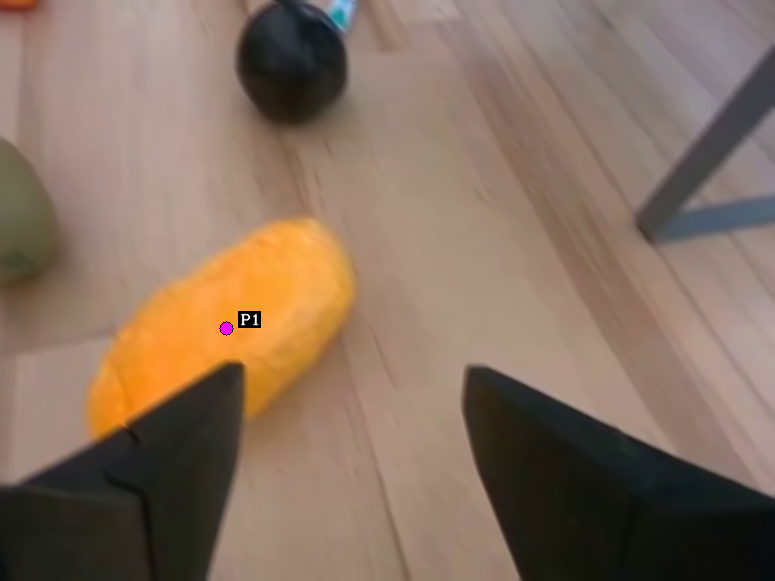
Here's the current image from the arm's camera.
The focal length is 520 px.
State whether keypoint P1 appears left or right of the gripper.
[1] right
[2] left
2
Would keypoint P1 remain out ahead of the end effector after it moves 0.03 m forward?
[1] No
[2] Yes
2
